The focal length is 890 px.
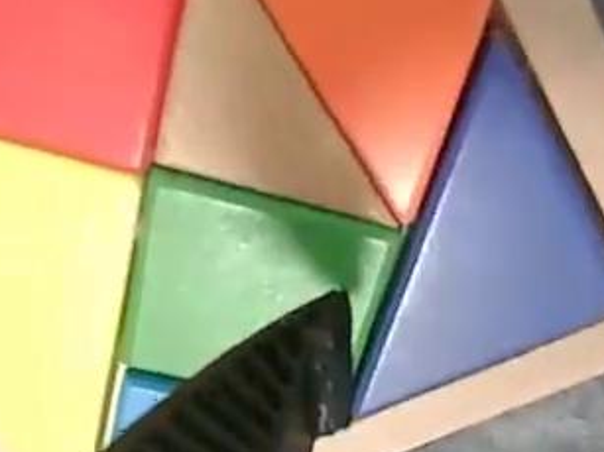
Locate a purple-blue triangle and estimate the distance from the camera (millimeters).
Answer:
(498, 221), 127 millimeters

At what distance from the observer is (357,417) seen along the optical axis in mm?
148

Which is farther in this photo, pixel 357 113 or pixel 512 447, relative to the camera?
pixel 512 447

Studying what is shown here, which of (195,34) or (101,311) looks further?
(101,311)

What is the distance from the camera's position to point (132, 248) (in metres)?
0.132

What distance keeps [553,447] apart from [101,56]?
0.100 metres

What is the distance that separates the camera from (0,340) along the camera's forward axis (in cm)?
14.6

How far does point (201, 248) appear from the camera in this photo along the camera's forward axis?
0.431ft

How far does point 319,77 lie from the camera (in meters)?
0.114

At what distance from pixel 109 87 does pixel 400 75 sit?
0.123ft

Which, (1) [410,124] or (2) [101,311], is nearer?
(1) [410,124]

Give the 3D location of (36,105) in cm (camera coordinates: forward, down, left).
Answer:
(12.0, -1.6, 3.4)

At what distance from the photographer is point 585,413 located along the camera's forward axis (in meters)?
0.150

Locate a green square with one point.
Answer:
[223,270]

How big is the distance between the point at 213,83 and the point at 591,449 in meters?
0.092

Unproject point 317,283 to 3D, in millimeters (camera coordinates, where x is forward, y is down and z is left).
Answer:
(133, 9, -2)

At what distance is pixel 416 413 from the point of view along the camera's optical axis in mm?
146

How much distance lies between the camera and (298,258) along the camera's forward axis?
131 millimetres

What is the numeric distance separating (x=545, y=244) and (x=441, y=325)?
0.022 metres
